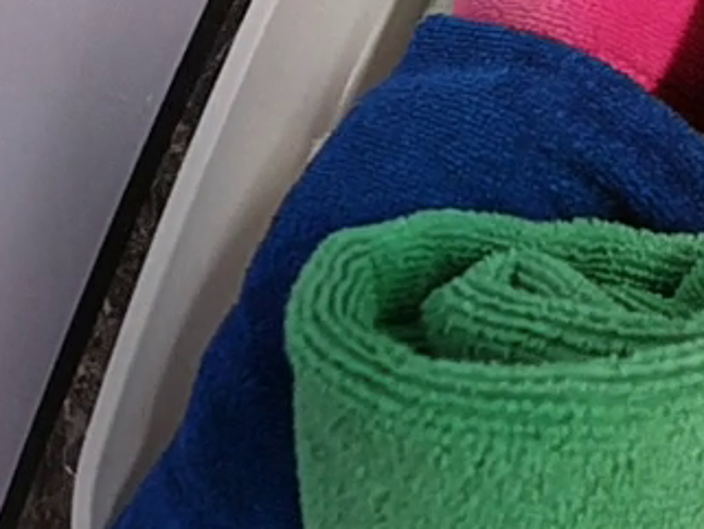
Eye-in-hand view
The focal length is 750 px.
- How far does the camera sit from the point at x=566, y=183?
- 11.1 centimetres
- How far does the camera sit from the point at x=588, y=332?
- 7.1 centimetres
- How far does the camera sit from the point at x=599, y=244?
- 8.8 centimetres
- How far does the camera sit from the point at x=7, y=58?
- 27.0 centimetres
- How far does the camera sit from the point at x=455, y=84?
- 12.5 centimetres
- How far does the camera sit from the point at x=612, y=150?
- 10.8 centimetres
